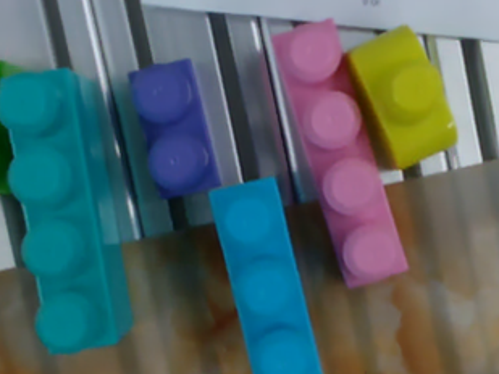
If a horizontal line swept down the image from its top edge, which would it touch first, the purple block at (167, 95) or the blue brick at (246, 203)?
the purple block
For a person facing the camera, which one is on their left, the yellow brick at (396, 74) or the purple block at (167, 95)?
the yellow brick
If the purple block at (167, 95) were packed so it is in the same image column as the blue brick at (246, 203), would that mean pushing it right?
yes
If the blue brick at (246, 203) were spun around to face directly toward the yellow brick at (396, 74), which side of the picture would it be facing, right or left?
right
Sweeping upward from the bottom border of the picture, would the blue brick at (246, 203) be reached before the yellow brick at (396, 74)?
yes
